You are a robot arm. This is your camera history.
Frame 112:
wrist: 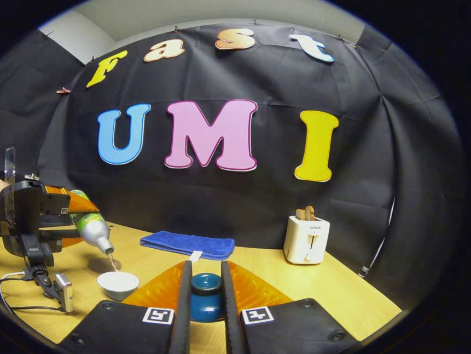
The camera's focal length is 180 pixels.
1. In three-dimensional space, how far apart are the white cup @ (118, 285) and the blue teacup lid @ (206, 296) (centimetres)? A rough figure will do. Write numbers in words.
Twenty-five centimetres
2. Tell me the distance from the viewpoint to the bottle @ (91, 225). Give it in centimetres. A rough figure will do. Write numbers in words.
Twenty-three centimetres
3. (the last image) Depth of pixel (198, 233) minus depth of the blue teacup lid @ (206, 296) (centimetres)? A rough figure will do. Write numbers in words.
Sixty-three centimetres
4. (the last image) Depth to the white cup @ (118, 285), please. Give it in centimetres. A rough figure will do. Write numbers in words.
Twenty centimetres
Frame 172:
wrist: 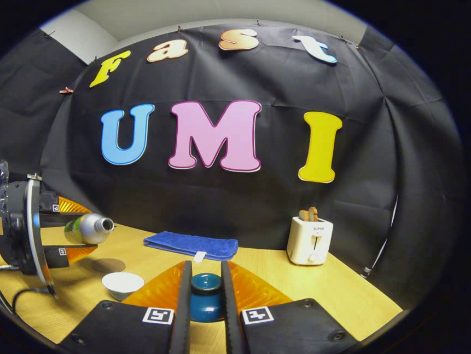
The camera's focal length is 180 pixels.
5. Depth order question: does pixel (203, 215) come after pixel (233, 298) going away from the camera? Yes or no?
Yes
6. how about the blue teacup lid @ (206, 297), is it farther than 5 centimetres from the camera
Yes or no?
Yes
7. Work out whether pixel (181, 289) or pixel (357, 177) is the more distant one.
Pixel (357, 177)
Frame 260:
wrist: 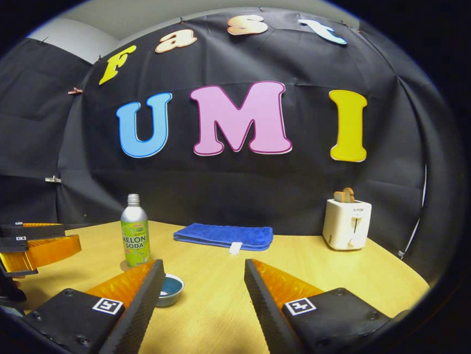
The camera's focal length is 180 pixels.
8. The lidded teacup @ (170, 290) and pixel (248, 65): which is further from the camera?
Pixel (248, 65)
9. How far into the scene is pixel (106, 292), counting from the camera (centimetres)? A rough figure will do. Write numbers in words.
Six centimetres
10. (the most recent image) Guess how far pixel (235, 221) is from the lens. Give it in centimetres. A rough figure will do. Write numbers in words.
Seventy-one centimetres
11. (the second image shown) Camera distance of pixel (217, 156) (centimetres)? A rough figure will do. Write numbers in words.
Sixty-eight centimetres
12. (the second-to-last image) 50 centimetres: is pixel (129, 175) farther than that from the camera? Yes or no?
Yes
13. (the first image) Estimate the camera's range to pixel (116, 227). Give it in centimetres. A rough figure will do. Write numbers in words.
Seventy-five centimetres
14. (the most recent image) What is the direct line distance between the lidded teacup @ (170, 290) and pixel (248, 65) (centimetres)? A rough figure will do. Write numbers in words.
Eighty-five centimetres
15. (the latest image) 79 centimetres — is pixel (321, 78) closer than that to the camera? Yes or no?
Yes
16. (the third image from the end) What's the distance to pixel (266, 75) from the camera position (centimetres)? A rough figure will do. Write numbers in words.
Sixty-three centimetres
